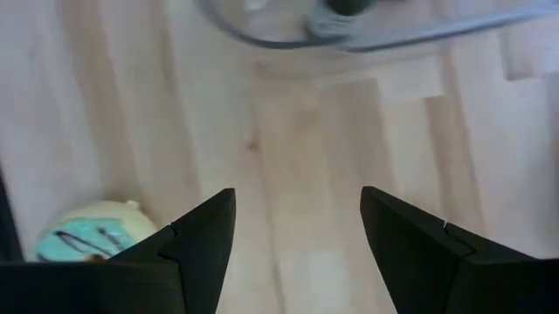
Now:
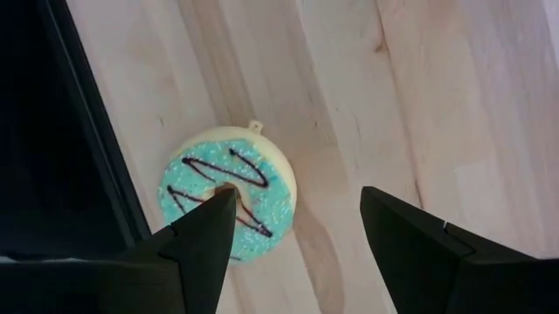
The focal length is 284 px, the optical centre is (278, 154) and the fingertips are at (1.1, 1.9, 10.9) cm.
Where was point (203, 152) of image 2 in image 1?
[77, 228]
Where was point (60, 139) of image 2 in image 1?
out of view
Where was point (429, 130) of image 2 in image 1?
[289, 222]
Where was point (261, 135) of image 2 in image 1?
[136, 213]
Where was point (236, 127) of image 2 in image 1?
[115, 204]
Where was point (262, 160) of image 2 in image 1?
[127, 239]
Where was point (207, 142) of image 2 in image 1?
[82, 219]
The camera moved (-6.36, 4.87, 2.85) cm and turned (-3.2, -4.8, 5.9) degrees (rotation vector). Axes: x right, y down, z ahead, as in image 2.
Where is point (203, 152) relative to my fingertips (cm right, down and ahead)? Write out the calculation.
In image 1: (77, 228)
Lens distortion: small
Without the rotation = (77, 228) rotated by (3.2, 4.8, -5.9) degrees = (120, 226)
Shift in x = 120 - 203 = -83 px
Pixels from centre = 120 - 278 = -158 px
Depth = (focal length * move right - pixels from centre * move ahead) / shift = (284 * (-6.36) - (-158) * 2.85) / (-83) = (-1806.24 - (-450.3)) / (-83) = -1355.94 / (-83) = 16.3 cm
Right of the camera = (x - centre x) * depth / focal length = (203 - 278) * 16.3 / 284 = -4.3 cm
Down from the camera = (y - centre y) * depth / focal length = (152 - 154) * 16.3 / 284 = -0.1 cm
From the fingertips = (right, down, depth) - fingertips = (-4.3, -0.1, 16.3) - (1.1, 1.9, 10.9) = (-5.4, -2.0, 5.4) cm
If I closed now, would that point be between the fingertips? no
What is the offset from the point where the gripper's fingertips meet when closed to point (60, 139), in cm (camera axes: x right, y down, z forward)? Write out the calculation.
In image 1: out of view, so can't triangulate
Estimated depth: about 19.8 cm
Right of the camera: about -15.4 cm
Down from the camera: about -1.0 cm
From the fingertips = (right, down, depth) - fingertips = (-15.4, -1.0, 19.8) - (1.1, 1.9, 10.9) = (-16.5, -2.9, 8.9) cm
If I closed now, would that point be between the fingertips? no
